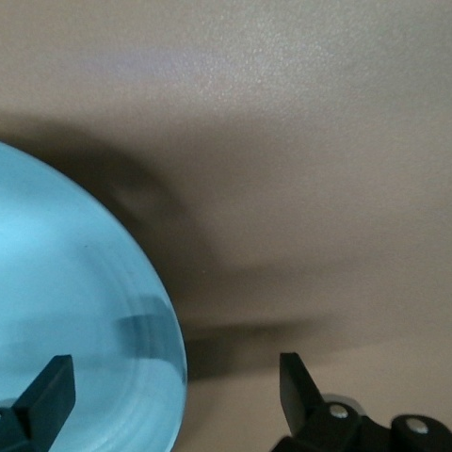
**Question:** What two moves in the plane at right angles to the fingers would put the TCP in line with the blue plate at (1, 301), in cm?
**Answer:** Left: 8.0 cm; up: 2.6 cm

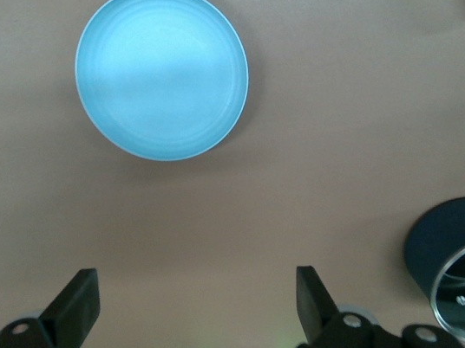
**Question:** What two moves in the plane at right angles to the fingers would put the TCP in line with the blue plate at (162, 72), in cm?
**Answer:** Left: 5.7 cm; up: 12.4 cm

